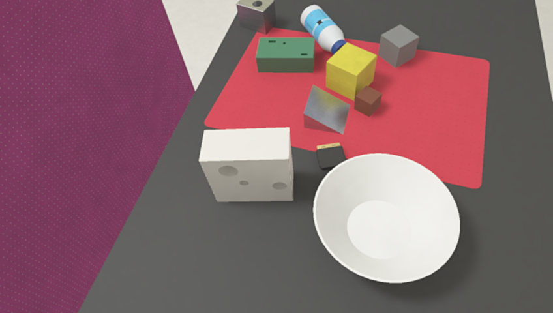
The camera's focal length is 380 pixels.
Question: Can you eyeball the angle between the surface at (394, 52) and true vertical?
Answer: 0 degrees

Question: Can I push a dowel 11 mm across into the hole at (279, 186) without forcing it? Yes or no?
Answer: yes

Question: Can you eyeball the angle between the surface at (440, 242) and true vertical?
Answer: 40 degrees

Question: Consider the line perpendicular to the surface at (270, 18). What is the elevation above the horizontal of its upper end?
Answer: 0 degrees

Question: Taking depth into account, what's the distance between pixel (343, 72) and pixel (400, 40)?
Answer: 123 mm

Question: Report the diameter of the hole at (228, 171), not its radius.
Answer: 24 mm

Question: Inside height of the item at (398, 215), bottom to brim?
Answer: 48 mm

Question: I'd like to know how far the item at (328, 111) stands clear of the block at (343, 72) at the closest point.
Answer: 10 mm

